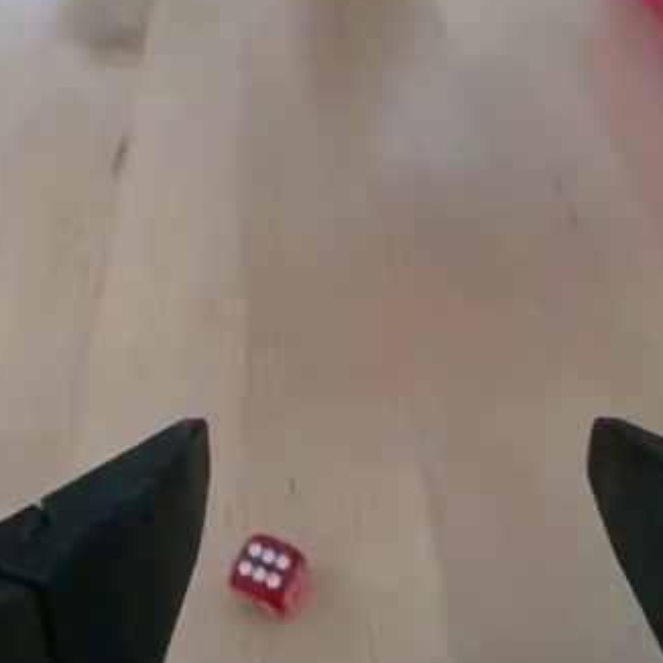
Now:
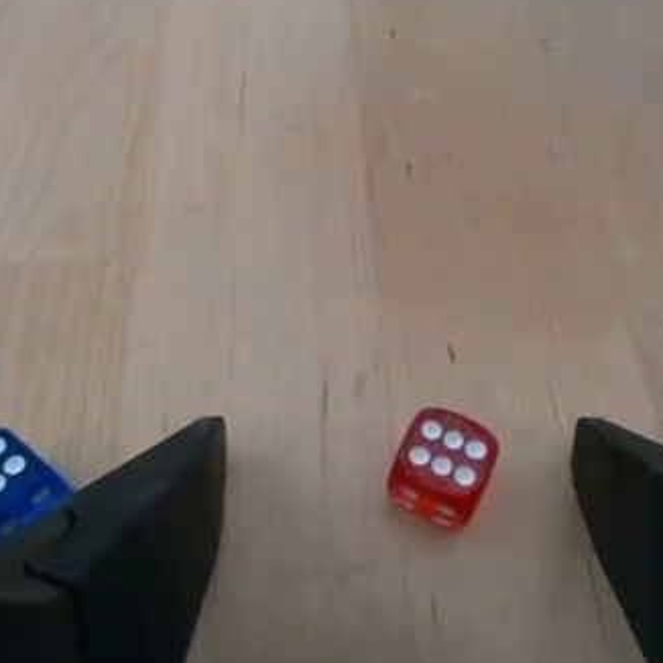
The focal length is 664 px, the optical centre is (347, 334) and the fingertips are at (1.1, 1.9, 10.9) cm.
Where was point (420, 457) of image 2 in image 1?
[246, 569]
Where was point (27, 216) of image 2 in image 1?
[9, 398]
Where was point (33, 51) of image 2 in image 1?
[19, 269]
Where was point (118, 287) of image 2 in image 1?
[68, 453]
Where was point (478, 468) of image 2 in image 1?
[284, 574]
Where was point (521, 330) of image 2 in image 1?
[340, 466]
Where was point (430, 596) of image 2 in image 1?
out of view
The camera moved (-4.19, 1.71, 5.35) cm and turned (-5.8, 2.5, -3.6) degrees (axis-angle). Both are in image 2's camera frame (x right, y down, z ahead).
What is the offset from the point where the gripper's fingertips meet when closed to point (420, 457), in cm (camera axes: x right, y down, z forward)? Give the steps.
Same point in image 1: (246, 569)
Lens distortion: small
Corrected for the turn = (246, 569) rotated by (5.8, -2.5, 3.6) degrees = (207, 490)
Disparity in x = 207 - 420 = -213 px
Pixels from centre = 207 - 347 = -140 px
Depth = (focal length * move right - pixels from centre * move ahead) / disparity = (664 * (-4.19) - (-140) * 5.35) / (-213) = (-2782.16 - (-749)) / (-213) = -2033.16 / (-213) = 9.5 cm
Right of the camera = (x - centre x) * depth / focal length = (420 - 347) * 9.5 / 664 = 1.0 cm
Down from the camera = (y - centre y) * depth / focal length = (457 - 334) * 9.5 / 664 = 1.8 cm
From the fingertips = (right, down, depth) - fingertips = (1.0, 1.8, 9.5) - (1.1, 1.9, 10.9) = (-0.1, -0.1, -1.4) cm
Between the fingers? yes
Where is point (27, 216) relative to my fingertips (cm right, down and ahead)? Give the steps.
Same point in image 1: (9, 398)
Lens distortion: small
Corrected for the turn = (9, 398) rotated by (5.8, -2.5, 3.6) degrees = (-29, 309)
Disparity in y = 309 - 216 = 93 px
Pixels from centre = 309 - 334 = -25 px
Depth = (focal length * move down - pixels from centre * move ahead) / disparity = (664 * 1.71 - (-25) * 5.35) / 93 = (1135.44 - (-133.75)) / 93 = 1269.19 / 93 = 13.6 cm
Right of the camera = (x - centre x) * depth / focal length = (27 - 347) * 13.6 / 664 = -6.6 cm
Down from the camera = (y - centre y) * depth / focal length = (216 - 334) * 13.6 / 664 = -2.4 cm
From the fingertips = (right, down, depth) - fingertips = (-6.6, -2.4, 13.6) - (1.1, 1.9, 10.9) = (-7.7, -4.3, 2.7) cm
Between the fingers? no
